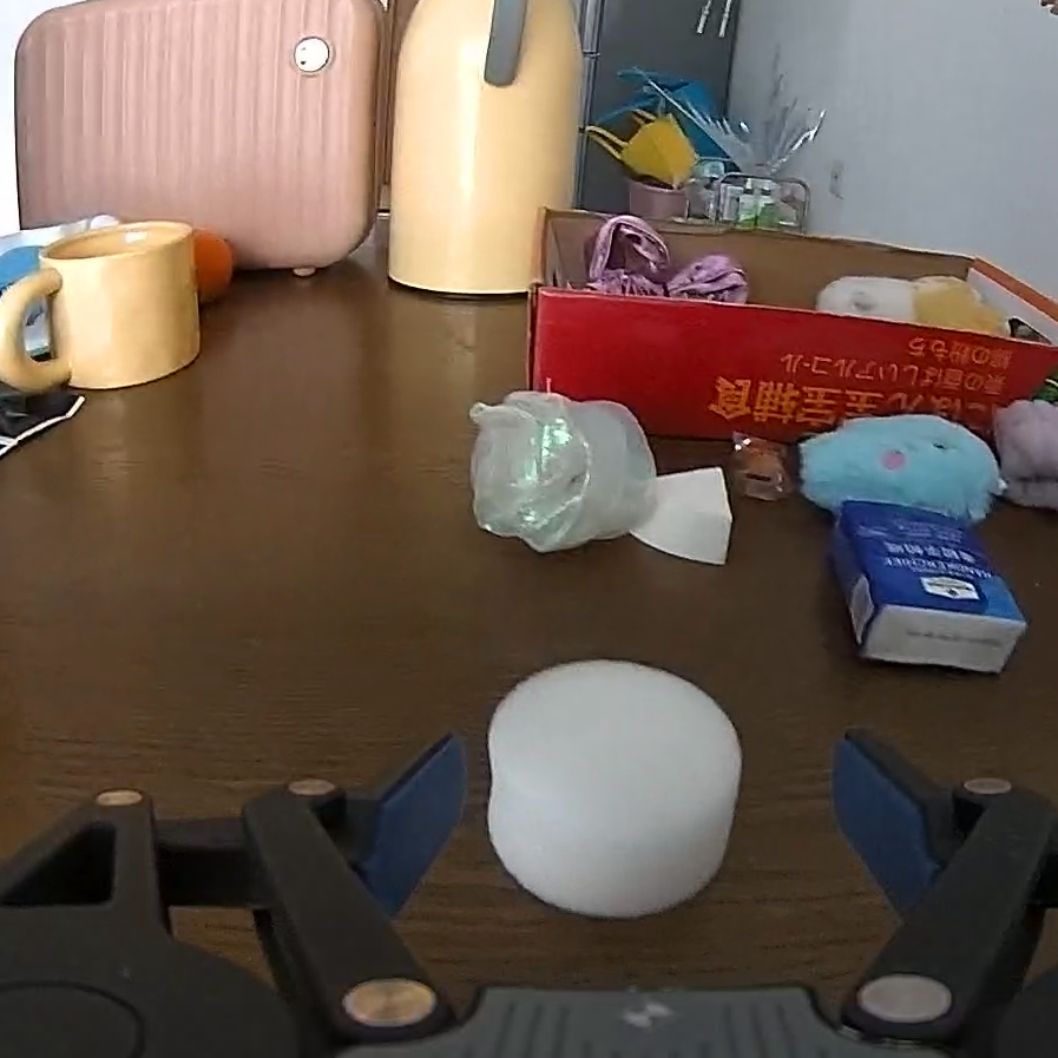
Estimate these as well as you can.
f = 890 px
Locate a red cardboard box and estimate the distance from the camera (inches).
(823, 366), 16 in
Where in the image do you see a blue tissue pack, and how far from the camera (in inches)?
(930, 596), 11 in
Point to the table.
(186, 590)
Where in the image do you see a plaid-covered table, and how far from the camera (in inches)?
not in this picture
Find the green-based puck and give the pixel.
can't see any green-based puck
